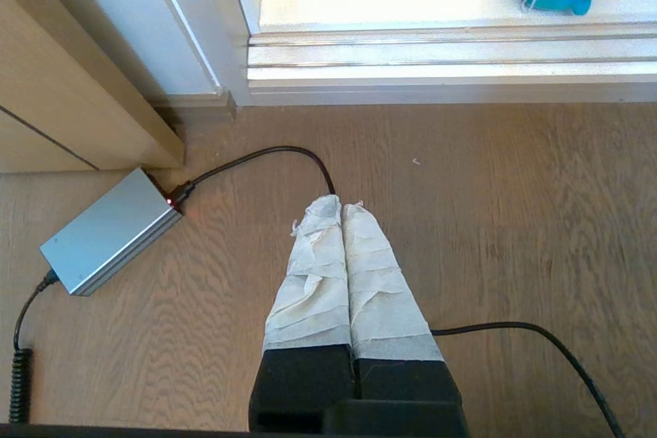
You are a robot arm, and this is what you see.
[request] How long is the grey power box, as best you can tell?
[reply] 21.7 cm
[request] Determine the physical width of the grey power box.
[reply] 11.3 cm
